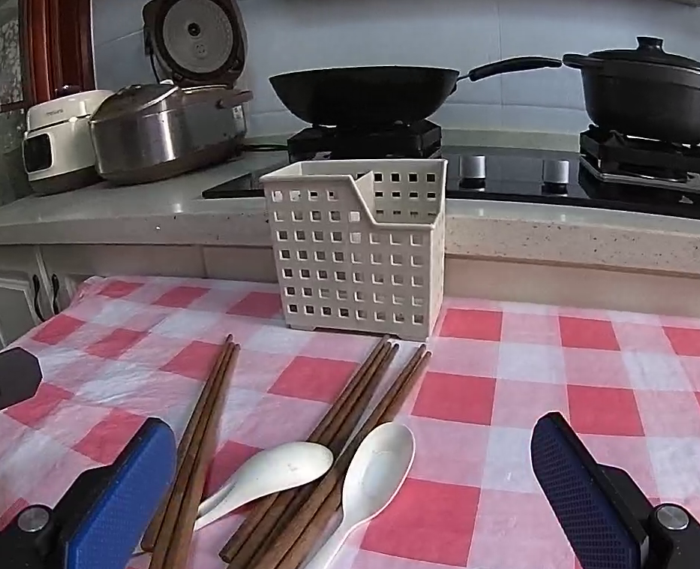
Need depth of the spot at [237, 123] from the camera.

The depth of the spot at [237, 123] is 935 mm.

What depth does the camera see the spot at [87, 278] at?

The distance between the lens and the spot at [87, 278] is 673 mm.

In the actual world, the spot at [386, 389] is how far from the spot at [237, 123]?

The real-world distance between the spot at [386, 389] and the spot at [237, 123] is approximately 779 mm.

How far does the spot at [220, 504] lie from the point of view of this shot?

The spot at [220, 504] sits 230 mm from the camera.

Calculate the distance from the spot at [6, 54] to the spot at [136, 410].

Taking depth into account, the spot at [6, 54] and the spot at [136, 410] are 1380 mm apart.

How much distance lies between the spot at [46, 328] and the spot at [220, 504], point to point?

The direct distance between the spot at [46, 328] and the spot at [220, 504] works out to 393 mm.

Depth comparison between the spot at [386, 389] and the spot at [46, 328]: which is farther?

Ranking the spot at [386, 389] and the spot at [46, 328] by depth, the farther comes out as the spot at [46, 328].

